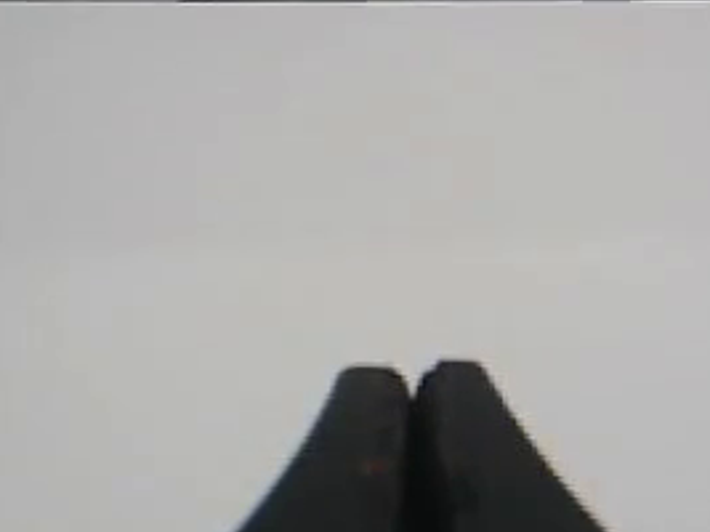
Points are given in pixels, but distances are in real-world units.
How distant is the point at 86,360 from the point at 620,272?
0.202 metres

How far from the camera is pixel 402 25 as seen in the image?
698 millimetres

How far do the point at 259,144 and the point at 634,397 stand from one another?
22.4 cm

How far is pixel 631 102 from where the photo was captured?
0.622 metres

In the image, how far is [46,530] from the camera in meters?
0.398

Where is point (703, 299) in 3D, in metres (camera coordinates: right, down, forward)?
(0.130, 0.012, 0.488)

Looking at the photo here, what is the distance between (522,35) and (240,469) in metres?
0.349

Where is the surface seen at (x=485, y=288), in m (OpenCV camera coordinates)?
(0.049, 0.008, 0.494)

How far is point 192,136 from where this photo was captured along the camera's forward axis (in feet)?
1.951

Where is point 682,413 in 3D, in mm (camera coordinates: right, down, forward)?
(108, 48, 433)

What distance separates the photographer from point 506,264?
508 millimetres

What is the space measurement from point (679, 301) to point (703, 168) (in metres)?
0.105

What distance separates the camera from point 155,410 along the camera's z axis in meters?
0.440

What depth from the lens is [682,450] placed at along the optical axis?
16.45 inches

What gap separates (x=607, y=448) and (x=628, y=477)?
0.048 feet

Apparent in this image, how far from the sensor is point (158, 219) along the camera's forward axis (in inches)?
21.12

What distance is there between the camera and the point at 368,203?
1.796 feet
